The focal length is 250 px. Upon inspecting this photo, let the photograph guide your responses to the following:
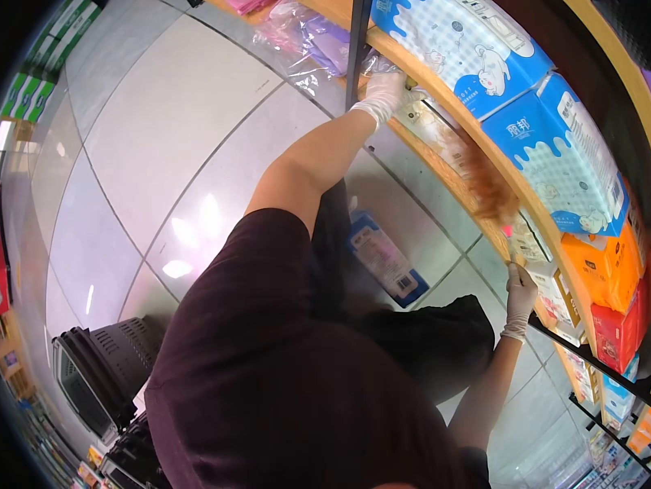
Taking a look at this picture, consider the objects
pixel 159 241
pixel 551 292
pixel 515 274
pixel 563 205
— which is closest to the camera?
pixel 563 205

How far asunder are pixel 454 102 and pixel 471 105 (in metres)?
0.029

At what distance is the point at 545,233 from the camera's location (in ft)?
1.078

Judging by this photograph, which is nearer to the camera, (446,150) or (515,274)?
(515,274)

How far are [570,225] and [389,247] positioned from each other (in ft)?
1.342

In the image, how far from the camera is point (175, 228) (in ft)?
2.414

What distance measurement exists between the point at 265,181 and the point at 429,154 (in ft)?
1.547

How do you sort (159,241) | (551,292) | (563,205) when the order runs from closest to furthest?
(563,205) → (551,292) → (159,241)

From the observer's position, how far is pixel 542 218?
32.2 centimetres

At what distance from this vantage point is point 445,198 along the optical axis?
694 millimetres

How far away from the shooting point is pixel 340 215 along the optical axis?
1.351 feet

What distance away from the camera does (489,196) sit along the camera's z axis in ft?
1.240

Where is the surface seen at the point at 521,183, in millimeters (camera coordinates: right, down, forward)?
(328, -107, 318)

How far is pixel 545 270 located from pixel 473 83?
54.3cm

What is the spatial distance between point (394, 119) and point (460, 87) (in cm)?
27.8

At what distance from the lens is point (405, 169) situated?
69.0cm

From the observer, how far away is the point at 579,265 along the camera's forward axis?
307 millimetres

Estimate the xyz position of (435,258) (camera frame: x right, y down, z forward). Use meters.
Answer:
(0.337, 0.042, 0.715)

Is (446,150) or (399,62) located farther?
(446,150)

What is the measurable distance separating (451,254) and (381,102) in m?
0.533

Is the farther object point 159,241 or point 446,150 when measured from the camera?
point 159,241

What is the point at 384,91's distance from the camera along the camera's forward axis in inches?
14.59

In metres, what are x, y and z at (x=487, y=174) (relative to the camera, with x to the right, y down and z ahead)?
(0.288, -0.130, 0.371)
